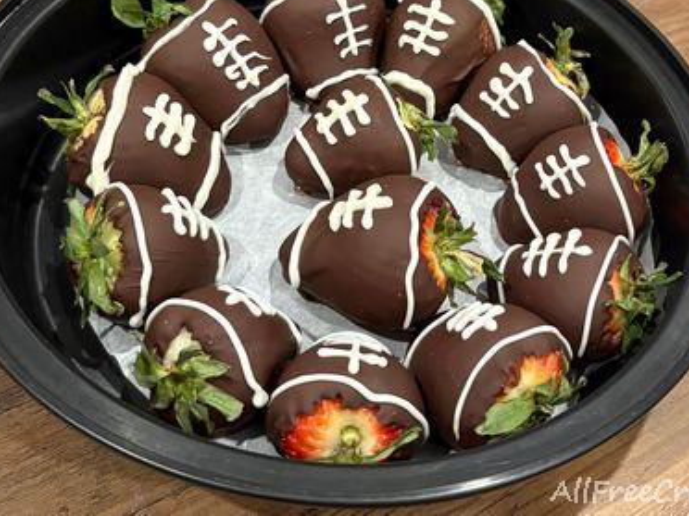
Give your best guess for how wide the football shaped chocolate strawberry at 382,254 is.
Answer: 1.6 inches.
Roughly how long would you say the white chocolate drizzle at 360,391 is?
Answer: 1.5 inches.
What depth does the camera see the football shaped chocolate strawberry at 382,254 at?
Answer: 16.0 inches.
